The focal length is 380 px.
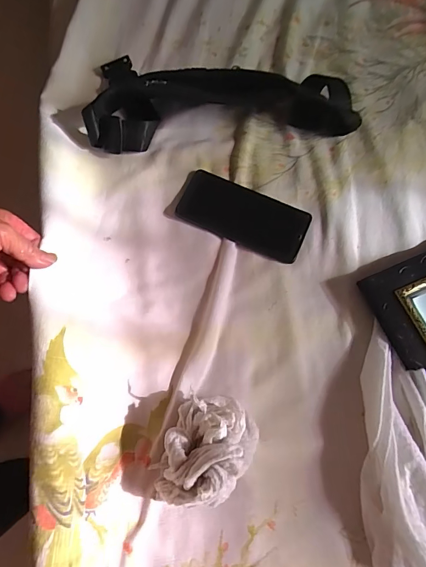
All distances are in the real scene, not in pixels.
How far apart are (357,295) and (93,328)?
0.985 ft

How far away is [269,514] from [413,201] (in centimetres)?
41.7

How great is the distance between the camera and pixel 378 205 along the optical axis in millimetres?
498

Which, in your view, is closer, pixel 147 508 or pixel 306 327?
pixel 147 508

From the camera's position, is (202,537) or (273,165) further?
(273,165)

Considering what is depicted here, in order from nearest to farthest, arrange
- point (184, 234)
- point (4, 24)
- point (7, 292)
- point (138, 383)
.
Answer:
point (7, 292)
point (138, 383)
point (184, 234)
point (4, 24)

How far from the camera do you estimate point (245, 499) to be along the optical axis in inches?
15.12

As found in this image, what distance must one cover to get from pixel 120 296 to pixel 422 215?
401 mm

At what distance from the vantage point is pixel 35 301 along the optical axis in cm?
35.6

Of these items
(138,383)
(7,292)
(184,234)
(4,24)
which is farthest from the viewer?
(4,24)

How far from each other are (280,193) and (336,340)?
0.661 ft

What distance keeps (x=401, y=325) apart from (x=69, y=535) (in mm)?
388

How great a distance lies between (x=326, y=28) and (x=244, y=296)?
0.465 meters

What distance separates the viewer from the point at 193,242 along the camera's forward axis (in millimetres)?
476

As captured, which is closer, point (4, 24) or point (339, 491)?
point (339, 491)

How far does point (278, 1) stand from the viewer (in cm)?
59.4

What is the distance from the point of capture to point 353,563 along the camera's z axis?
0.371 m

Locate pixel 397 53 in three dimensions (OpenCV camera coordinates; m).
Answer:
(0.285, -0.356, 0.586)

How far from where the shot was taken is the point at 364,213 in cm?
49.1

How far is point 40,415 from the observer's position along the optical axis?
33.7cm

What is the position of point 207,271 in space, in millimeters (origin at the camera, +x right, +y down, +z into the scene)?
(-7, -14, 459)

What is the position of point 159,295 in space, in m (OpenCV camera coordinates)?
(-0.063, 0.015, 0.448)

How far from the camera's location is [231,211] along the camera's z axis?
1.588 ft
